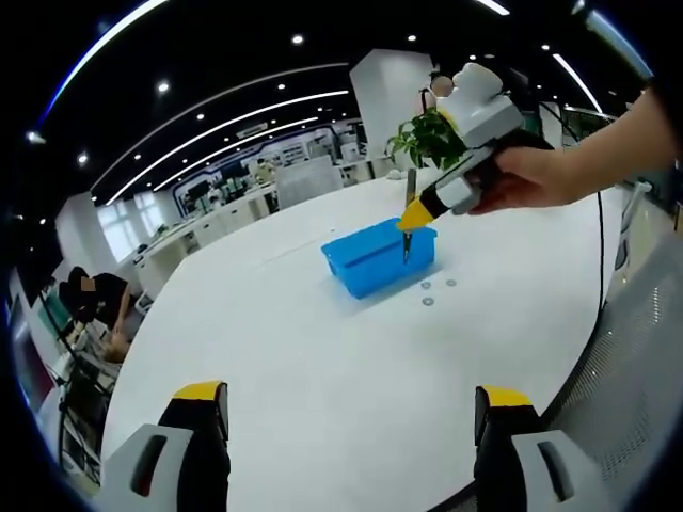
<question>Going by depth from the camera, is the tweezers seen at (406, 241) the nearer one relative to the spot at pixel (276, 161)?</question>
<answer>yes</answer>
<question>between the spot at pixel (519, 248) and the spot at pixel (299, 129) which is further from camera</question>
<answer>the spot at pixel (299, 129)</answer>
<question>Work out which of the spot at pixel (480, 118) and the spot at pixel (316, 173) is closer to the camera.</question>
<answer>the spot at pixel (480, 118)</answer>
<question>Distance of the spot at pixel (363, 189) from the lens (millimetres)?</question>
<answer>985 mm</answer>
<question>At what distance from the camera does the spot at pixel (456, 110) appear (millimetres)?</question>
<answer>150 mm</answer>
